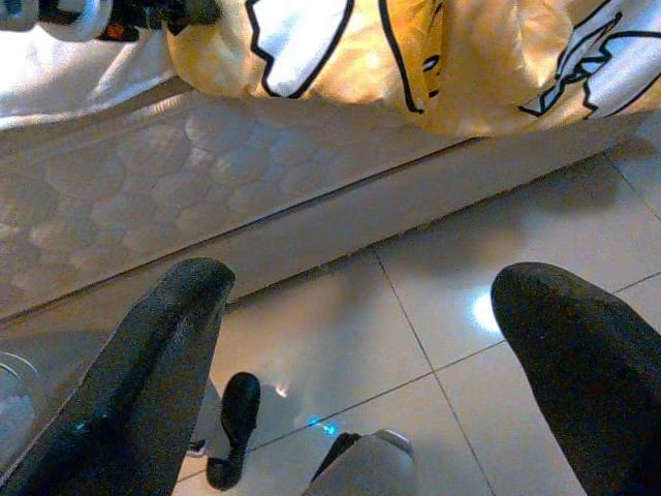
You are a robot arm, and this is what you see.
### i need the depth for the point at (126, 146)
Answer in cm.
roughly 38 cm

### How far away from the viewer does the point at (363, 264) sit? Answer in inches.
roughly 31 in

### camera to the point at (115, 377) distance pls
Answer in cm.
roughly 6 cm

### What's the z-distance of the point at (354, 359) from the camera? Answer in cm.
roughly 74 cm

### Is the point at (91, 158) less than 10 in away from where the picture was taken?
nope

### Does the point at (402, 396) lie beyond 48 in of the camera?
nope

